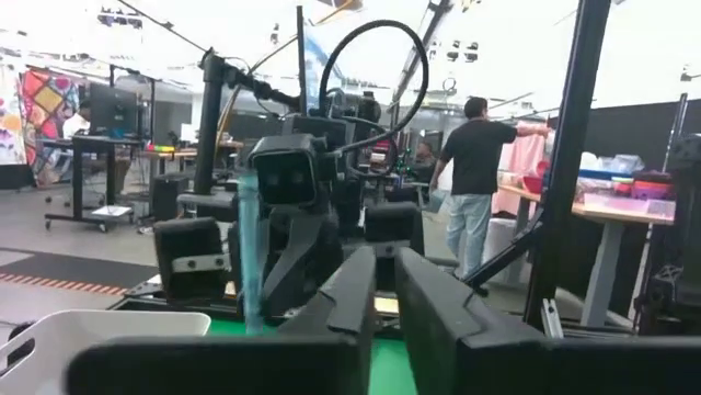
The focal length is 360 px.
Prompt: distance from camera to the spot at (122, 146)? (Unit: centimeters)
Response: Roughly 371.5 centimeters from the viewpoint.

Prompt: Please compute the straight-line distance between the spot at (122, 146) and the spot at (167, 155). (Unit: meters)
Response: The distance is about 0.431 meters.

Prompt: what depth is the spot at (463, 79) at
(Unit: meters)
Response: Roughly 4.532 meters from the viewpoint.

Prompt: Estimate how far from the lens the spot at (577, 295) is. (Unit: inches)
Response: The depth is 112.2 inches.

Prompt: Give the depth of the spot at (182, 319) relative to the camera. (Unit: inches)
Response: Its depth is about 18.5 inches.

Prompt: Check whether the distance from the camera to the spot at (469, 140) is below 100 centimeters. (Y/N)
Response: N

